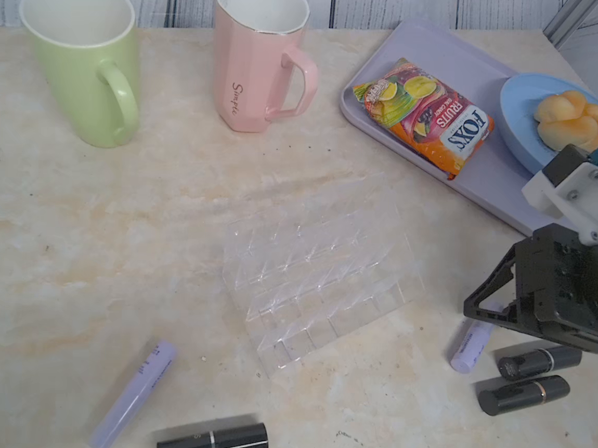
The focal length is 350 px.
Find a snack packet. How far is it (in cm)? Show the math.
Pixel: (413, 105)
Endpoints: (381, 78), (474, 151)
Size in pixels = √((474 - 381)² + (151 - 78)²) = 118 px
Actual size ≈ 12.6 cm
Distance from the camera = focal length × actual size / size in pixels = 350 × 12.6 / 118 = 37.4 cm
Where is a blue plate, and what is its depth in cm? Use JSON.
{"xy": [527, 88], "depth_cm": 47.1}
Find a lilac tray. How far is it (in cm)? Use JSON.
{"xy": [493, 176], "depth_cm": 40.9}
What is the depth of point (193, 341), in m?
0.274
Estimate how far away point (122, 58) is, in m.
0.271
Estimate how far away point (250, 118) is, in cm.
35.0
